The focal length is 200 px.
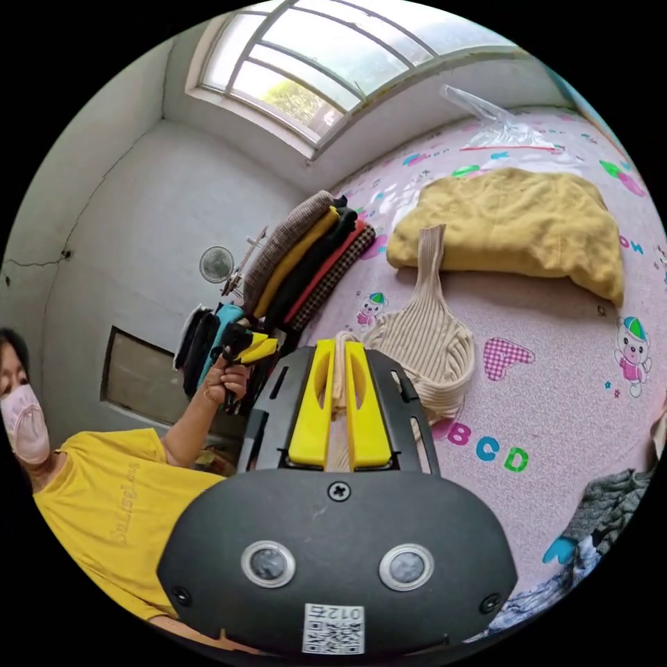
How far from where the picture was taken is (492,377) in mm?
281

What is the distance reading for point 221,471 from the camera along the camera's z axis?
1828 mm

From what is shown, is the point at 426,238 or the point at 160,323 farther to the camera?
the point at 160,323

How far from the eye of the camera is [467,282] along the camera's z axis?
38.2 cm

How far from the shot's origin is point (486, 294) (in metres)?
0.338

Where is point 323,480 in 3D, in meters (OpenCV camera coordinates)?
(-0.003, 0.040, 0.047)

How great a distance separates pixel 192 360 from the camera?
0.672 meters

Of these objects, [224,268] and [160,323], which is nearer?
[224,268]

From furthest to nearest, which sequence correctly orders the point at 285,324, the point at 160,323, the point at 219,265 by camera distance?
the point at 160,323 > the point at 219,265 > the point at 285,324

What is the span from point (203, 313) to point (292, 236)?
2.182ft

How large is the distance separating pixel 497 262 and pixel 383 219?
62.7 cm

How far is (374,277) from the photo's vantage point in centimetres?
64.8

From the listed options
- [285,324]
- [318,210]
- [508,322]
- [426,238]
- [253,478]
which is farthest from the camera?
[285,324]

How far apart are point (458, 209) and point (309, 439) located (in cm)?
59.2

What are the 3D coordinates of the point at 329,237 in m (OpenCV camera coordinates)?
(-0.018, -0.370, 0.656)

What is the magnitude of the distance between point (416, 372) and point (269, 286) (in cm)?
64.0

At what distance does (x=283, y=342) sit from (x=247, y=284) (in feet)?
0.995

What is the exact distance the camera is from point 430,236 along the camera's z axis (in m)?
0.399

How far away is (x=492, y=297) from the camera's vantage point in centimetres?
32.6

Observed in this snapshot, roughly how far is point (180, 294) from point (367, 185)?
6.379 feet

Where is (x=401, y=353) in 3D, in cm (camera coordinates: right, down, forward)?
(15.7, 3.2, 44.3)

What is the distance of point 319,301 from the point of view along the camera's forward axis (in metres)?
0.815

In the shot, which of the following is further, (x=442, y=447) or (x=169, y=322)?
(x=169, y=322)
